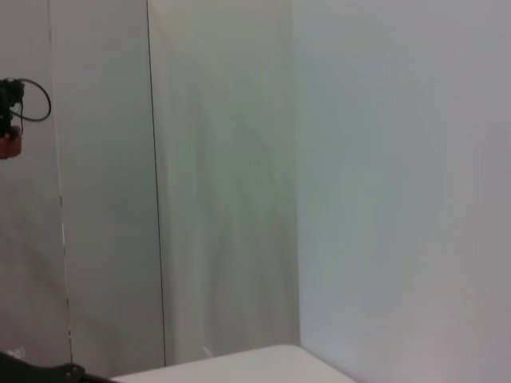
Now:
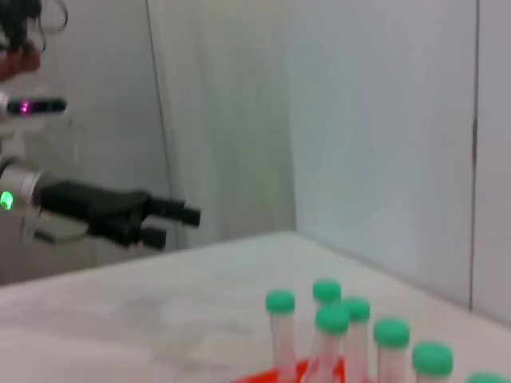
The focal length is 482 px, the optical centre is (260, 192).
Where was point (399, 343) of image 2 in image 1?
out of view
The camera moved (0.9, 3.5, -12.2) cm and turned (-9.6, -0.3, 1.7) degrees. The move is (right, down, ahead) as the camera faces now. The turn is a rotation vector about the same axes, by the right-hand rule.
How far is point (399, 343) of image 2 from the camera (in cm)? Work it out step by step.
Same point in image 1: out of view, so can't triangulate
Depth ≈ 27.8 cm
